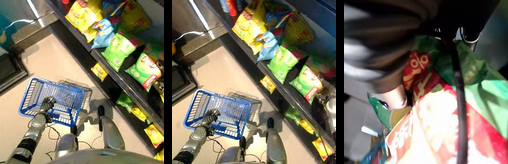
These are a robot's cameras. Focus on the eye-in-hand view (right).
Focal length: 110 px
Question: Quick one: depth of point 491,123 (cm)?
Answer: About 6.1 cm.

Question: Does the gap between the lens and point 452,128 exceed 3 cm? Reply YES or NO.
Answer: YES

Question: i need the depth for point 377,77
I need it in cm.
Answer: Maybe 6.2 cm.

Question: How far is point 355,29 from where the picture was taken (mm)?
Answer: It's 43 mm away.

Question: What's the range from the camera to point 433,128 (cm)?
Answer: Estimated at 7.0 cm.

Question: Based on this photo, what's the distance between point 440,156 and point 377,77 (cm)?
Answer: approx 5.8 cm

